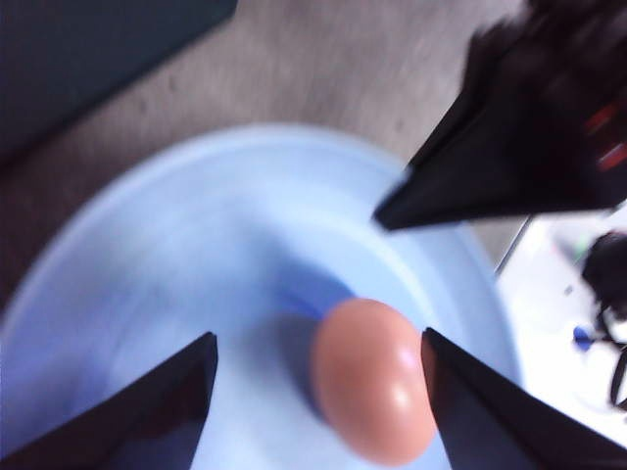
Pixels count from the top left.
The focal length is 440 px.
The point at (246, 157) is 9.6 cm above the tabletop.
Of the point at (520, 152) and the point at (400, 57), the point at (520, 152) is higher.
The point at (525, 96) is 16.6 cm above the tabletop.
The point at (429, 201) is 12.7 cm above the tabletop.
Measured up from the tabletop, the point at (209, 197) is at 8.4 cm.
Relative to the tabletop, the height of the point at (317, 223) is 7.7 cm.
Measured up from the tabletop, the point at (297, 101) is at 0.0 cm.
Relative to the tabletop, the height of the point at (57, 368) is 7.6 cm.
